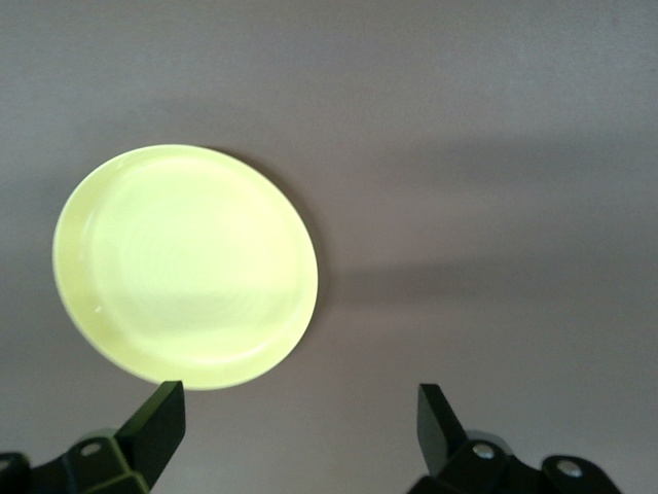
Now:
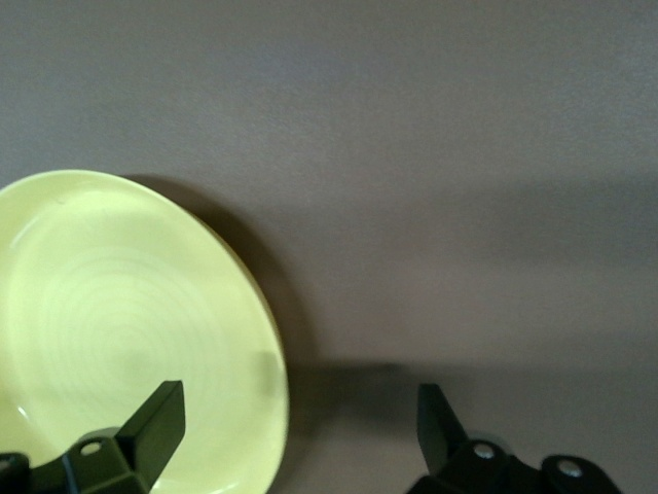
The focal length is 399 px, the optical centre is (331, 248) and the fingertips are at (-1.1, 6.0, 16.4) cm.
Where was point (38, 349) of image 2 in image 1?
[118, 269]
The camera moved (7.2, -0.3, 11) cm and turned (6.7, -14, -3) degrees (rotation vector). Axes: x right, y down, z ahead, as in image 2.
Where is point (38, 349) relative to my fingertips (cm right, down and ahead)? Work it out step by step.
Match in image 1: (118, 269)
Lens distortion: small
Without the rotation = (118, 269) rotated by (-6.7, 14, 3) degrees = (227, 304)
Shift in x = 227 − 38 = 189 px
Pixels from centre = 227 − 331 = -104 px
Depth = (focal length × move right − pixels from centre × move ahead) ÷ shift = (399 × 7.2 − (-104) × 11) ÷ 189 = (2872.8 − (-1144)) ÷ 189 = 4016.8 ÷ 189 = 21.3 cm
Right of the camera ≈ -15.9 cm
Down from the camera ≈ 5.4 cm
Offset = (right, down, depth) − fingertips = (-15.9, 5.4, 21.3) − (-1.1, 6.0, 16.4) = (-14.8, -0.6, 4.9) cm
Between the fingers? no
